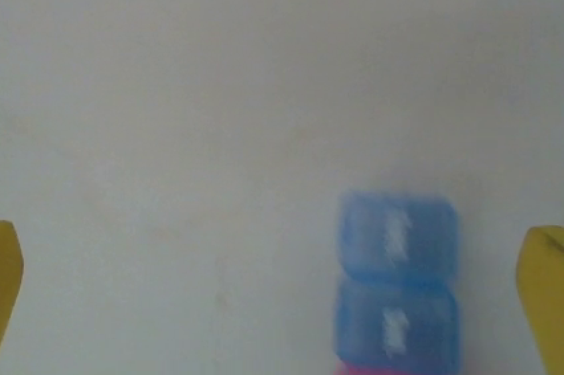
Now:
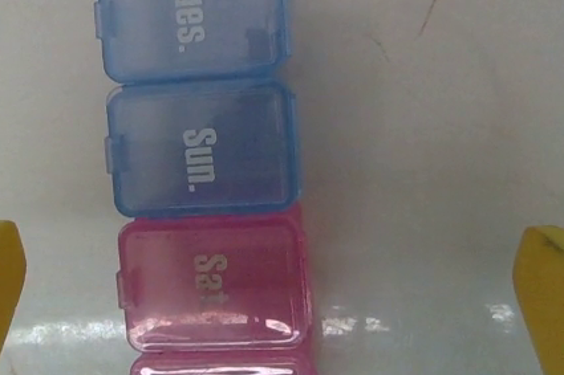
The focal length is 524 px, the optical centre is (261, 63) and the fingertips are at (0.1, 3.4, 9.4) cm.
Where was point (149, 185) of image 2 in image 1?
[357, 341]
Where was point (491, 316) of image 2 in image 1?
out of view
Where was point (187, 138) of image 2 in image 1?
[385, 313]
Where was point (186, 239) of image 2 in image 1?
out of view
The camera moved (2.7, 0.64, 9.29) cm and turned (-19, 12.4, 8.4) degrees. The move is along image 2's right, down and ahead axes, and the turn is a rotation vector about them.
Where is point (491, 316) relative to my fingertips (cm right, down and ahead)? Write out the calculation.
Match in image 1: out of view, so can't triangulate
Depth ≈ 12.3 cm
Right of the camera = (x − centre x) × depth ÷ focal length = (491 − 261) × 12.3 ÷ 524 = 5.4 cm
Down from the camera = (y − centre y) × depth ÷ focal length = (316 − 63) × 12.3 ÷ 524 = 5.9 cm
Offset = (right, down, depth) − fingertips = (5.4, 5.9, 12.3) − (0.1, 3.4, 9.4) = (5.3, 2.5, 2.9) cm
Would the fingertips close on that exact spot? no
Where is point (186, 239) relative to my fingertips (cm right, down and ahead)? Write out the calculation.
Match in image 1: out of view, so can't triangulate
Depth ≈ 10.6 cm
Right of the camera = (x − centre x) × depth ÷ focal length = (186 − 261) × 10.6 ÷ 524 = -1.5 cm
Down from the camera = (y − centre y) × depth ÷ focal length = (239 − 63) × 10.6 ÷ 524 = 3.6 cm
Offset = (right, down, depth) − fingertips = (-1.5, 3.6, 10.6) − (0.1, 3.4, 9.4) = (-1.6, 0.2, 1.2) cm
Would the fingertips close on that exact spot? maybe
